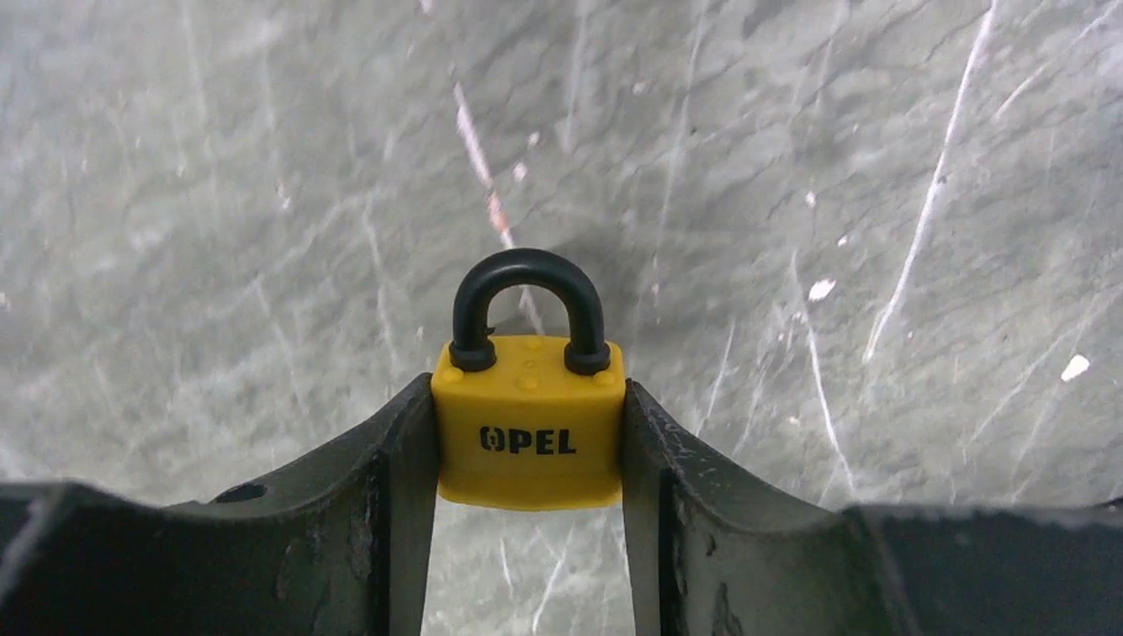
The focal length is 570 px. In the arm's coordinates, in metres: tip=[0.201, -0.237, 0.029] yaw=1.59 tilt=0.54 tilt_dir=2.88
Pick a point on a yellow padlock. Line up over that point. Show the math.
Yellow padlock: pixel (527, 390)
Where the gripper would land: (536, 388)
Error right in the picture: about -0.004 m
Error up in the picture: about 0.011 m
Picture right, in the arm's axes = (cos(yaw), sin(yaw)) = (cos(1.59), sin(1.59)) = (-0.019, 1.000)
Picture up, in the arm's axes = (-sin(yaw), cos(yaw)) = (-1.000, -0.019)
Move = error right * picture right + error up * picture up = -0.004 * (-0.019, 1.000) + 0.011 * (-1.000, -0.019) = (-0.011, -0.004) m
Target = tip + move = (0.201, -0.237) + (-0.011, -0.004) = (0.190, -0.241) m
Distance to move = sqrt((-0.011)^2 + (-0.004)^2) = 0.012 m
Lined up before the move (within 0.02 m)? 0.012 < 0.02, so yes
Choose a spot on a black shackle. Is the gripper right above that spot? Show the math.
Black shackle: pixel (525, 265)
Where the gripper would land: (536, 388)
Error right in the picture: about -0.004 m
Error up in the picture: about 0.038 m
Picture right, in the arm's axes = (cos(yaw), sin(yaw)) = (cos(1.59), sin(1.59)) = (-0.019, 1.000)
Picture up, in the arm's axes = (-sin(yaw), cos(yaw)) = (-1.000, -0.019)
Move = error right * picture right + error up * picture up = -0.004 * (-0.019, 1.000) + 0.038 * (-1.000, -0.019) = (-0.038, -0.005) m
Target = tip + move = (0.201, -0.237) + (-0.038, -0.005) = (0.163, -0.242) m
Distance to move = sqrt((-0.038)^2 + (-0.005)^2) = 0.038 m
Lined up (within 0.02 m)? 0.038 >= 0.02, so no
